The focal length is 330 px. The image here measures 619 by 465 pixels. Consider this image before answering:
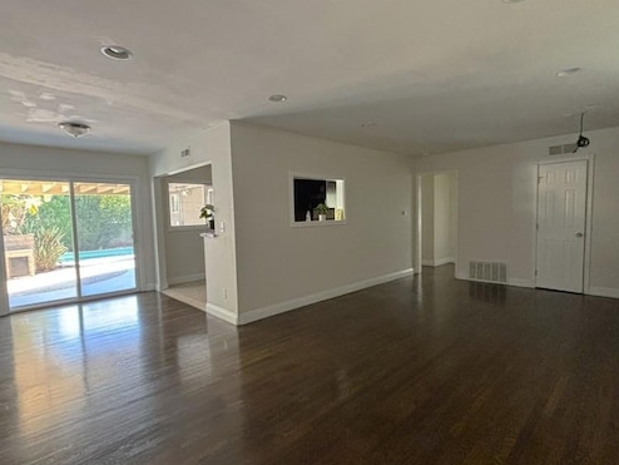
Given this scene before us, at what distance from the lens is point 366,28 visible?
219 cm

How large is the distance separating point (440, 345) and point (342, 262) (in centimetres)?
256

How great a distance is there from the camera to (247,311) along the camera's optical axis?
4481 millimetres

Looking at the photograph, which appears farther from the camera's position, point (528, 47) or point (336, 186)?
point (336, 186)

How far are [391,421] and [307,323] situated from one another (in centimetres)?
219

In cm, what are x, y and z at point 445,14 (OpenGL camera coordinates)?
(84, 134, -205)

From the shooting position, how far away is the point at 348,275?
6010mm

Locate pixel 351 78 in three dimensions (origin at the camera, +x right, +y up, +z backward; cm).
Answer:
(38, 140, -302)

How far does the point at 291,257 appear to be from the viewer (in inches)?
198

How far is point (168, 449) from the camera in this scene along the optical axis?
208 cm

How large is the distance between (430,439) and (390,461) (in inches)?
14.1

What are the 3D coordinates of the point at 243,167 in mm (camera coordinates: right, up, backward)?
(-877, 864, -4419)

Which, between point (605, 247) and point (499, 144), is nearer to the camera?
point (605, 247)

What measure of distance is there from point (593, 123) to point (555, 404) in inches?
175

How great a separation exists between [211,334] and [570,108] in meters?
5.27

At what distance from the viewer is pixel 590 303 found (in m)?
4.89

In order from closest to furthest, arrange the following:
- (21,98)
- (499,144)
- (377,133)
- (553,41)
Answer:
(553,41)
(21,98)
(377,133)
(499,144)

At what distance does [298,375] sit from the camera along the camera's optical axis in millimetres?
3001

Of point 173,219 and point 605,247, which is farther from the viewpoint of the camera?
point 173,219

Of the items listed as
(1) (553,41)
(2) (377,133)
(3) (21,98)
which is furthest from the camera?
(2) (377,133)

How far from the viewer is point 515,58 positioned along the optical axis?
267cm

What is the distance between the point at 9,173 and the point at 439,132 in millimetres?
6768

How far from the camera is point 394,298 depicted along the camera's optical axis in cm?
552
